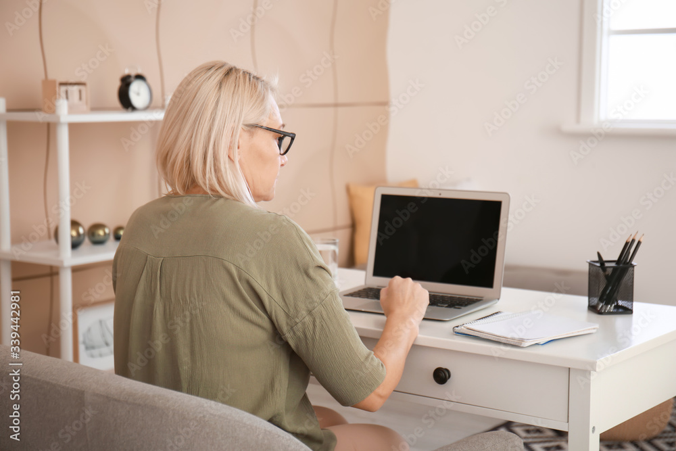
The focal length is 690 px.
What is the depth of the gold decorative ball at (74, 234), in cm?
255.9
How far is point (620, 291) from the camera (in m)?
1.67
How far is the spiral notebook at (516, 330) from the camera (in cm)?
150.2
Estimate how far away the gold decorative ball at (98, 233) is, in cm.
263.7
